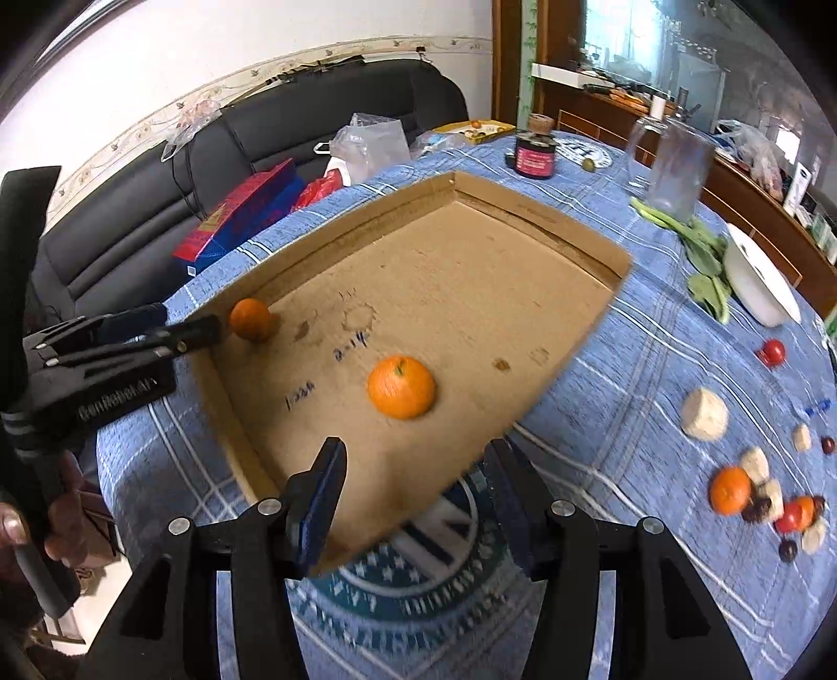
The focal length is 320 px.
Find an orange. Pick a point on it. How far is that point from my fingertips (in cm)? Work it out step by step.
Where the fingertips would meet: at (416, 449), depth ≈ 12.9 cm
Orange: at (399, 386), depth ≈ 16.5 cm
Forward = object depth - fingertip depth = 16.5 - 12.9 = 3.6 cm
Right of the fingertips ≈ -0.8 cm
Down from the fingertips ≈ -2.3 cm
Distance = √(forward² + right² + down²) = √(3.6² + (-0.8)² + (-2.3)²) = 4.3 cm
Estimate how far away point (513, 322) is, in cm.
22.0
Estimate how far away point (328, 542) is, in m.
0.148
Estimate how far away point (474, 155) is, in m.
0.382
